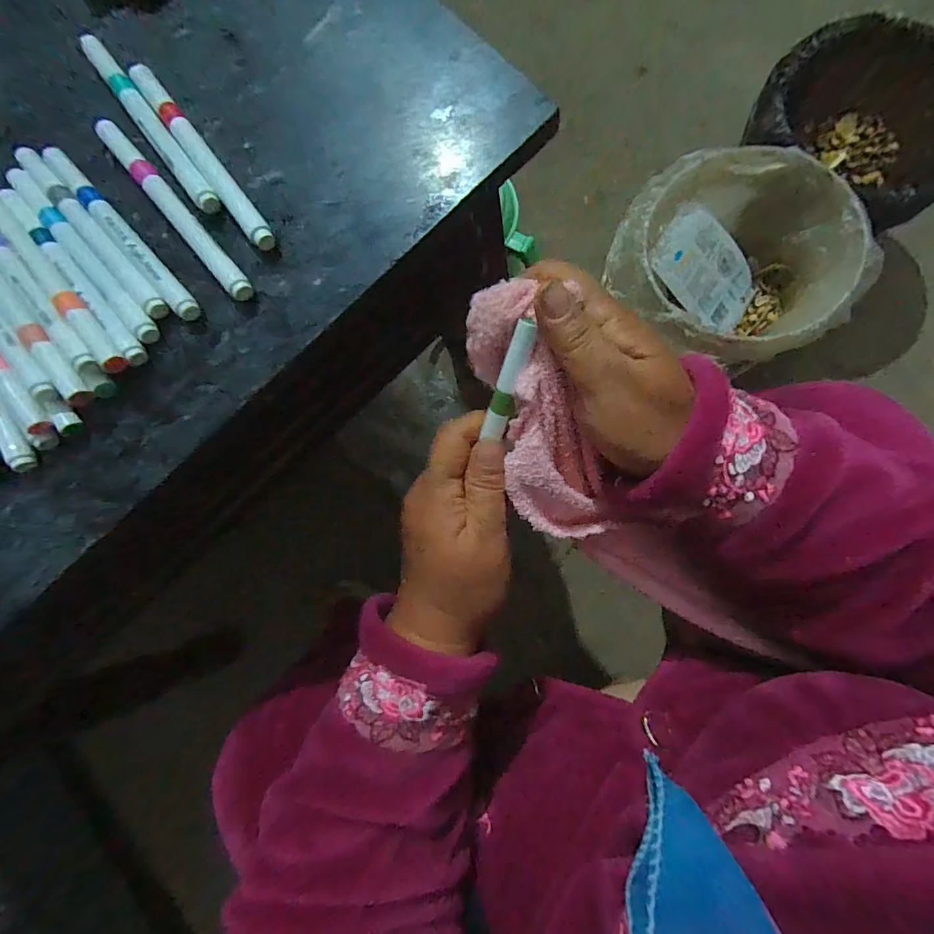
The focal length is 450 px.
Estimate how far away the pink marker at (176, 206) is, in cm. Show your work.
Edge pixels: (98, 121), (249, 300)
Actual size parallel to the image plane ≈ 12.7 cm
Size in pixels = √((249 - 98)² + (300 - 121)²) = 234 px
Distance from the camera = focal length · actual size / size in pixels = 450 · 12.7 / 234 = 24.4 cm
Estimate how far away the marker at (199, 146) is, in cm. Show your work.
Edge pixels: (133, 65), (271, 249)
Actual size parallel to the image plane ≈ 12.5 cm
Size in pixels = √((271 - 133)² + (249 - 65)²) = 230 px
Distance from the camera = focal length · actual size / size in pixels = 450 · 12.5 / 230 = 24.5 cm
